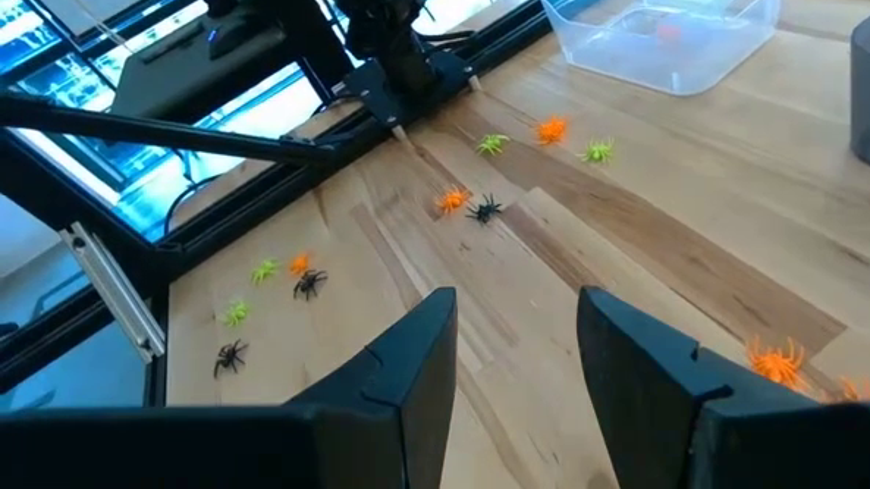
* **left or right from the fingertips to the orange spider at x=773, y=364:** right
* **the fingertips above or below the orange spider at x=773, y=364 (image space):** above
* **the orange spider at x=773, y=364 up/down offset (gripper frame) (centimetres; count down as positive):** 9.9
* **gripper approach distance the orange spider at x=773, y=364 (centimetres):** 10.9
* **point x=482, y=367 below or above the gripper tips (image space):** below
